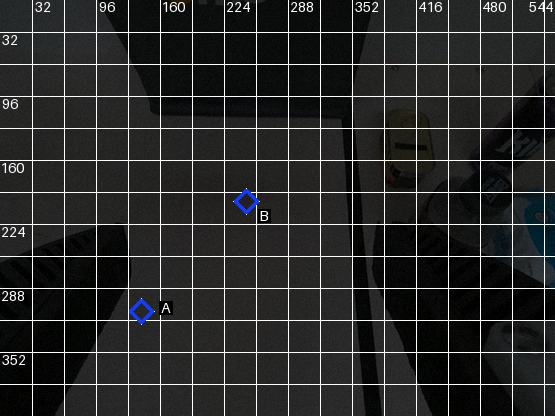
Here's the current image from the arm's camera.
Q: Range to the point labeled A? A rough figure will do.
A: It's about 42 centimeters away.
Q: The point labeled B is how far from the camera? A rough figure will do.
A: I'd estimate 48 centimeters.
